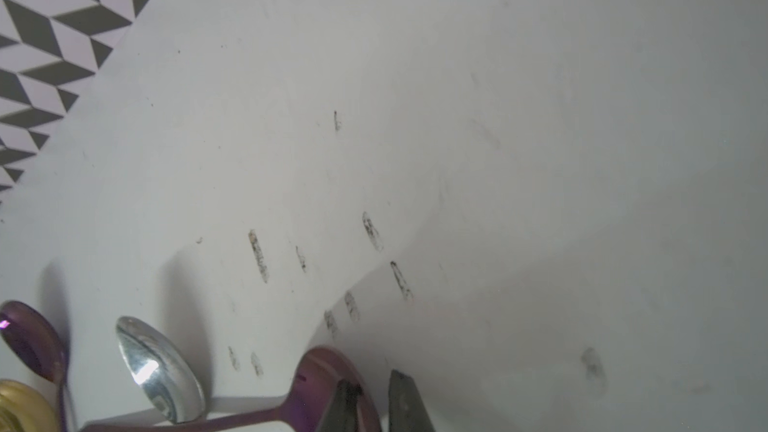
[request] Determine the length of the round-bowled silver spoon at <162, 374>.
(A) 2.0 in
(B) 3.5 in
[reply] A
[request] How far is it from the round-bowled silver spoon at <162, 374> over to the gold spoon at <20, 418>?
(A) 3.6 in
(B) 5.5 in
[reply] B
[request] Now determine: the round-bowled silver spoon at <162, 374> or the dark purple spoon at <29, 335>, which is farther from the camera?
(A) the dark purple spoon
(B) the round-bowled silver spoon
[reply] A
